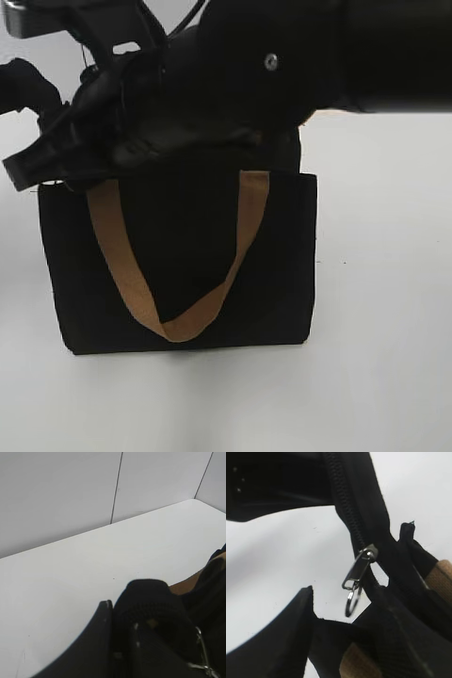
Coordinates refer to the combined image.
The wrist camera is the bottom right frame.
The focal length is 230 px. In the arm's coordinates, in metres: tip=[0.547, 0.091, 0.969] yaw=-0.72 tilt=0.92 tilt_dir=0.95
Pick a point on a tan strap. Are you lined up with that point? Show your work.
Tan strap: pixel (450, 580)
Spot straight below the gripper: (362, 650)
Gap right in the image ≈ 0.064 m
Gap up in the image ≈ 0.019 m
Image right, in the arm's axes = (cos(yaw), sin(yaw)) = (cos(-0.72), sin(-0.72)) = (0.752, -0.659)
Image up, in the arm's axes = (-sin(yaw), cos(yaw)) = (0.659, 0.752)
Move = gap right × image right + gap up × image up = 0.064 × (0.752, -0.659) + 0.019 × (0.659, 0.752) = (0.061, -0.028) m
Target = tip + move = (0.547, 0.091) + (0.061, -0.028) = (0.608, 0.063) m
Length of the move = √(0.061² + (-0.028)²) = 0.067 m
Lined up (within 0.02 m)? 0.067 ≥ 0.02, so no
